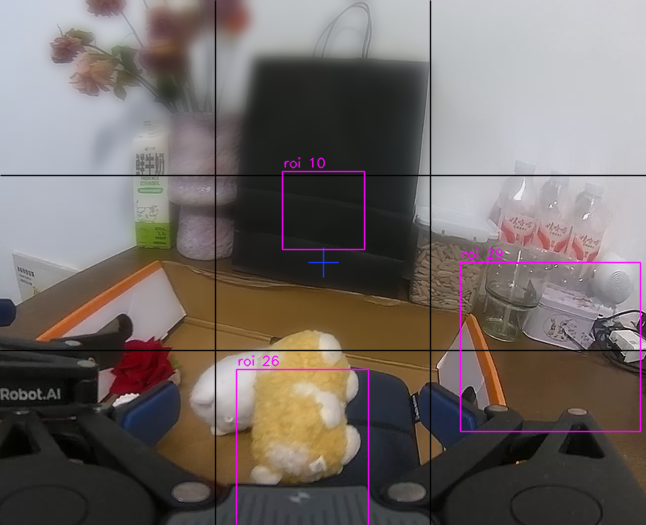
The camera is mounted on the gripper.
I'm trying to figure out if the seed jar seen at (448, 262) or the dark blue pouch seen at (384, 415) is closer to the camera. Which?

the dark blue pouch

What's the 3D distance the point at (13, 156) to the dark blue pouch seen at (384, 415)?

around 49.5 in

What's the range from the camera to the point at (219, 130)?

around 19.9 in

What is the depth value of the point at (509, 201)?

around 18.9 in

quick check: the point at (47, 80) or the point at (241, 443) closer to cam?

the point at (241, 443)

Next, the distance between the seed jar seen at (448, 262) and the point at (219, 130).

around 14.8 in

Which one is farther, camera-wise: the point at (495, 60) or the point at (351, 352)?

the point at (495, 60)

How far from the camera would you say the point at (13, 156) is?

around 32.2 in

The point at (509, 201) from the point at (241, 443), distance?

around 18.3 in

